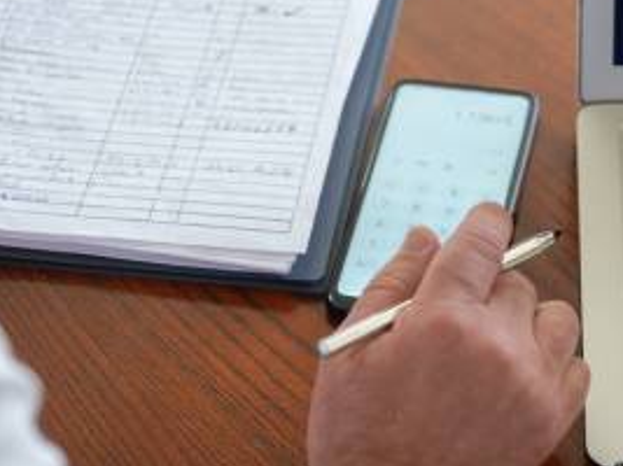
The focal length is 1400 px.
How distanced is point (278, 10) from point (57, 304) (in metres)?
0.24

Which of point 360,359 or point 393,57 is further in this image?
point 393,57

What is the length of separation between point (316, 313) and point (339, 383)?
76mm

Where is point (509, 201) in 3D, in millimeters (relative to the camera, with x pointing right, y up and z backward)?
(107, 17, -755)

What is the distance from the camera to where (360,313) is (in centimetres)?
70

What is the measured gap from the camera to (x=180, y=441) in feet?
2.27

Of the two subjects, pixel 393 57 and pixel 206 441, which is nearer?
pixel 206 441

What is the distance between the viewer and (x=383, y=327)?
685 mm

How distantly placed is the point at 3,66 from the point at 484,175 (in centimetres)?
30

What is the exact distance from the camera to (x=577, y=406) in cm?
65

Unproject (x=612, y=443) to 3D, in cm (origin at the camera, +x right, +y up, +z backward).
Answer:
(14, -10, -65)

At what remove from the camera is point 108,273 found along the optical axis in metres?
0.77

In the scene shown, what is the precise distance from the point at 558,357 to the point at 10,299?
0.29 metres

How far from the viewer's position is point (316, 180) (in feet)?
2.53

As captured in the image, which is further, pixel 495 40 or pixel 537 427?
pixel 495 40

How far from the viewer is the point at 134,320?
744mm

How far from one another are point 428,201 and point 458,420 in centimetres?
15

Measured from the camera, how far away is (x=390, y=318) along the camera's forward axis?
685 mm

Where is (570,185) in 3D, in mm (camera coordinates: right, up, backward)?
(143, 27, -770)

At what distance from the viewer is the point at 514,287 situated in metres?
0.70

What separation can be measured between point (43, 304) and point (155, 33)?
0.65 ft
